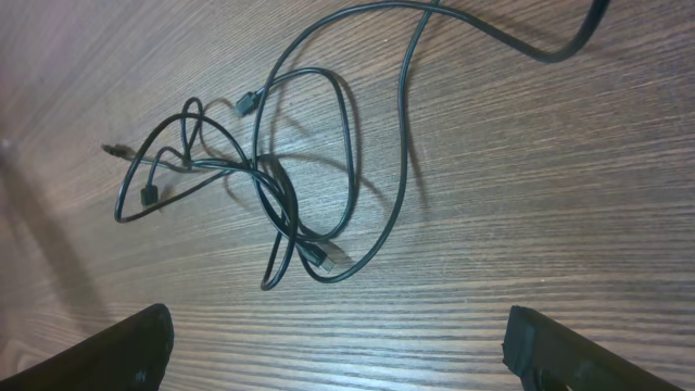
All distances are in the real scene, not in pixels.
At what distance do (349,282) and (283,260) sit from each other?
45 millimetres

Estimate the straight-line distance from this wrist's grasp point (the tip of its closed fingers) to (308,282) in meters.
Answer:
0.15

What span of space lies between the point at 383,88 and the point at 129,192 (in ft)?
0.97

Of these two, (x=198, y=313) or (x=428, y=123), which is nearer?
(x=428, y=123)

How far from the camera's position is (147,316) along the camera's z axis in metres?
0.08

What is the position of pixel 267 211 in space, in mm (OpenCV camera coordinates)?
(-53, 11, 246)

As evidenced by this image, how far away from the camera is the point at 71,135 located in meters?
0.42

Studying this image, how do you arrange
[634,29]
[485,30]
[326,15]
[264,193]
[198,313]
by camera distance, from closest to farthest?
[634,29], [485,30], [326,15], [264,193], [198,313]

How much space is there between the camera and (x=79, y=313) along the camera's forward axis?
45.6 cm

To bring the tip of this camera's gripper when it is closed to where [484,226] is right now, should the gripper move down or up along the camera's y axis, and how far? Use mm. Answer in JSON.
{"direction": "up", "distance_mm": 19}

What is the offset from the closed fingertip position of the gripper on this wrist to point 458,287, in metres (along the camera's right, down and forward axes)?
(0.061, 0.014, 0.092)

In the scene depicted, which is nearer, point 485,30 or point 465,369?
point 485,30

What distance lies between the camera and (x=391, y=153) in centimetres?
20.1

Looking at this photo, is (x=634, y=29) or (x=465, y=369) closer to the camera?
(x=634, y=29)

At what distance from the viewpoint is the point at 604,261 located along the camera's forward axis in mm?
152

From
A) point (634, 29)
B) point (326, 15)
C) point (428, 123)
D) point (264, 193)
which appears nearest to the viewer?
point (634, 29)

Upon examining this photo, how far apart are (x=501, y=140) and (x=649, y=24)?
68 millimetres

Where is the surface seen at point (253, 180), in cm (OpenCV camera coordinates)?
(-6.5, -1.0, 25.2)

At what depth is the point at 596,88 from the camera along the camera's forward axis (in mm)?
148

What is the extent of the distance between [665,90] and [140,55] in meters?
0.38

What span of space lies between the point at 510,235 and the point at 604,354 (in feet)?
0.36

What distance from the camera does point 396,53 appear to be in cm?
19.3

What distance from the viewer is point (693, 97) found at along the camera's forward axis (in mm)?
132

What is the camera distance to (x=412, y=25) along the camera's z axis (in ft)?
0.61

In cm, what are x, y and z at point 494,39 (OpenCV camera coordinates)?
(7.2, -7.4, 16.7)

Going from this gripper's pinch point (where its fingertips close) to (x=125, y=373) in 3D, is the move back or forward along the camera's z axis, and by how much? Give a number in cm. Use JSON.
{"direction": "back", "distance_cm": 2.0}

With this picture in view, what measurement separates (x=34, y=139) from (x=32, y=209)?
0.11 metres
